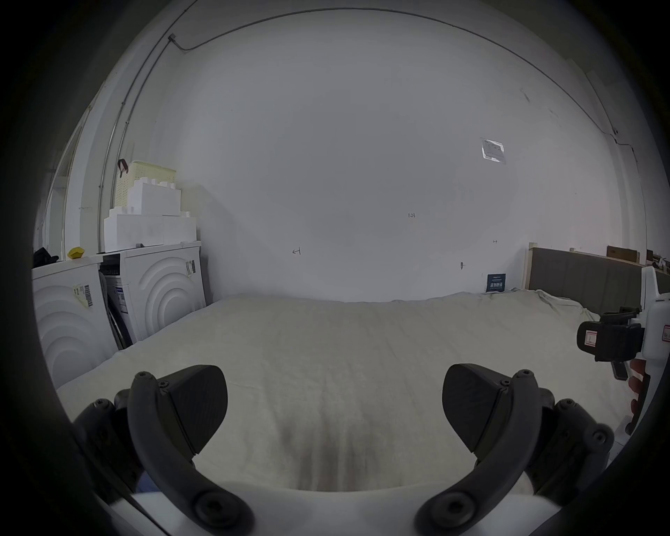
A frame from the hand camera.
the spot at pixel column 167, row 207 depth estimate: 29.9 inches
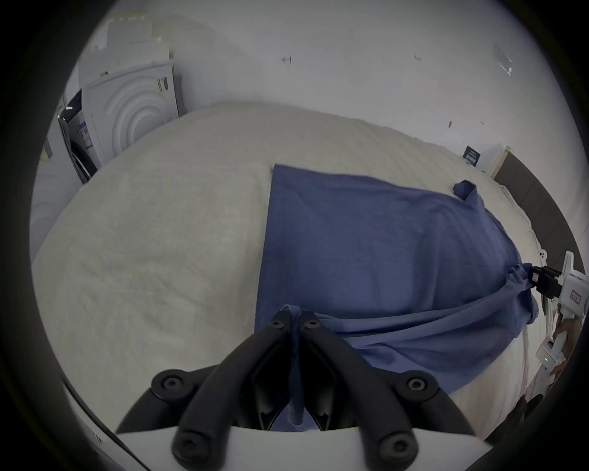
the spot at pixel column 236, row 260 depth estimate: 6.3 inches
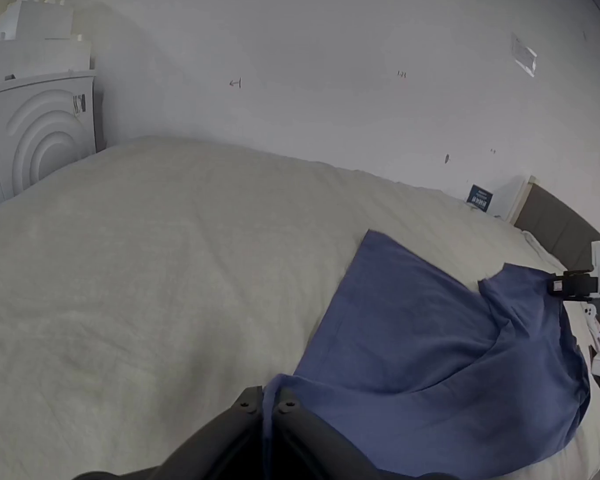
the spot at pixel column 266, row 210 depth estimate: 17.5 inches
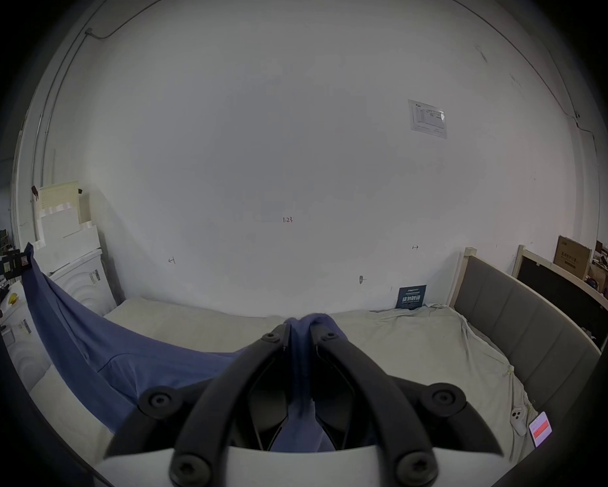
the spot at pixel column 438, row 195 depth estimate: 28.7 inches
